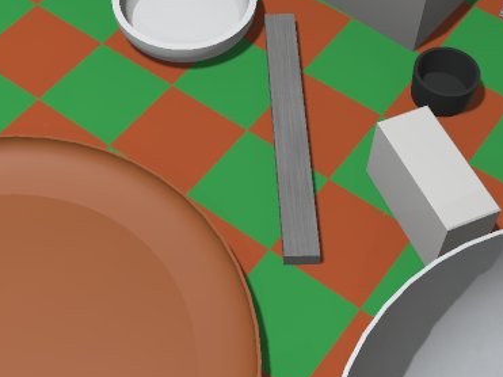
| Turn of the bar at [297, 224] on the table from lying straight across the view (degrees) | 87 |
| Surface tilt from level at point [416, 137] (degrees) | 0 |
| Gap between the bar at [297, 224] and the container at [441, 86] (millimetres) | 56 |
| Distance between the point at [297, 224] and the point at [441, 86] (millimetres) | 119 |
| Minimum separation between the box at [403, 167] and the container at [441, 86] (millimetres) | 27 |
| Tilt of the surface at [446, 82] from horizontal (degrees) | 1 |
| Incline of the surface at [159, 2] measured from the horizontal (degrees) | 0 |
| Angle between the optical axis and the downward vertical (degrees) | 34 |
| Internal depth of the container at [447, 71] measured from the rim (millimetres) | 16 |
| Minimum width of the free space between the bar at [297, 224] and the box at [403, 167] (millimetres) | 28 |
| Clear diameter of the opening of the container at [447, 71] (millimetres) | 30 |
